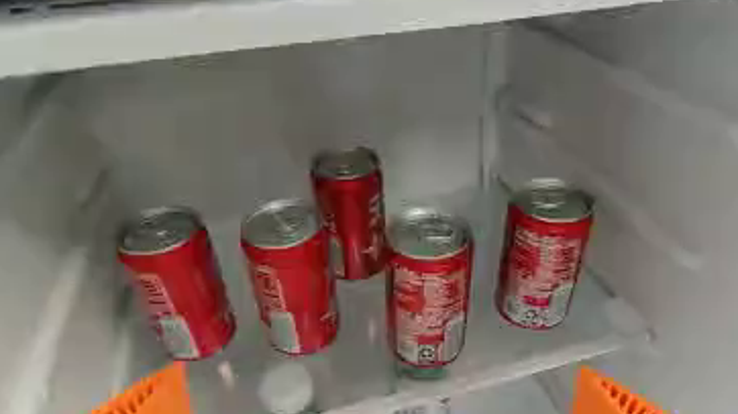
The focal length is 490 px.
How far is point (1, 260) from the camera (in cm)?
24.4
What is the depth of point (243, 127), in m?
0.452
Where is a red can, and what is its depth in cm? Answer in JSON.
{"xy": [168, 251], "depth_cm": 30.1}
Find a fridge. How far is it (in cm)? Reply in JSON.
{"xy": [35, 3], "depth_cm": 15.4}
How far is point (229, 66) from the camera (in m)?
0.420
